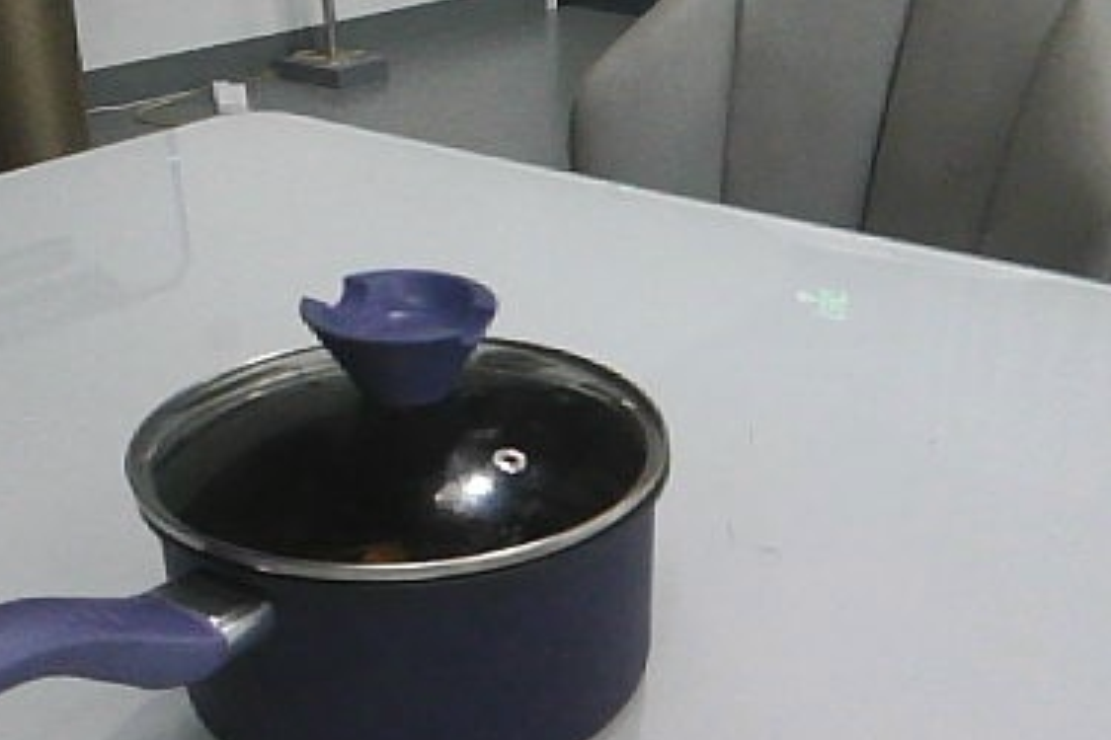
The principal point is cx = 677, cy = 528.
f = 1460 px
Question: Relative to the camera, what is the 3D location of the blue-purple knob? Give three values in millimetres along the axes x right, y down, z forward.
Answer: (-84, -59, 440)

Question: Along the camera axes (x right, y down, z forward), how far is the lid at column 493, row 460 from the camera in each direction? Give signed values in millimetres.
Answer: (-59, -22, 465)

